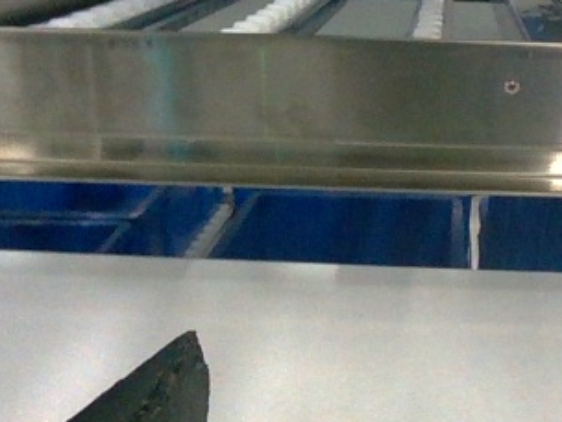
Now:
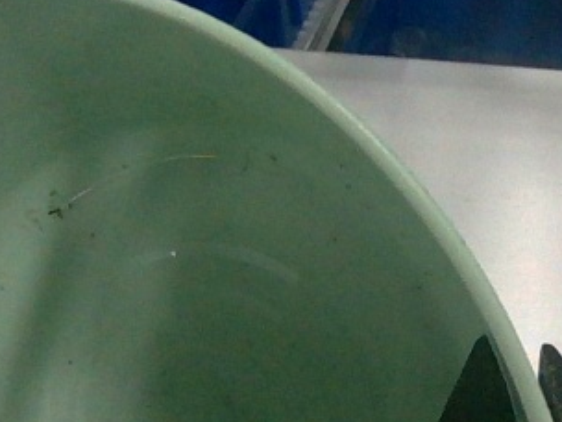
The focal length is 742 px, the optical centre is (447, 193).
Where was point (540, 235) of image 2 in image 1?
[279, 400]
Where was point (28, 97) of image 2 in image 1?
out of view
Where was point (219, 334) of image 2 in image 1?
out of view
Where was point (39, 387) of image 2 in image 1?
out of view
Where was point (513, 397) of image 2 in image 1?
on the gripper
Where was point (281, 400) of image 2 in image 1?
out of view
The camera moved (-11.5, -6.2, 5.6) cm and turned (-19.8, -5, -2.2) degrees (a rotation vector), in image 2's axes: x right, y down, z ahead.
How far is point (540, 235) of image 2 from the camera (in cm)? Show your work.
In image 1: (279, 400)
Lens distortion: small
Corrected for the turn = (279, 400) rotated by (19.8, 5, 2.2) degrees = (348, 132)
Shift in x = 348 - 540 = -192 px
Pixels from centre = 348 - 447 = -99 px
Depth = (focal length * move right - pixels from centre * move ahead) / shift = (742 * (-11.5) - (-99) * 5.6) / (-192) = (-8533 - (-554.4)) / (-192) = -7978.6 / (-192) = 41.6 cm
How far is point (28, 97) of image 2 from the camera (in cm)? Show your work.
In image 1: out of view, so can't triangulate
Estimated depth ~ 9.8 cm
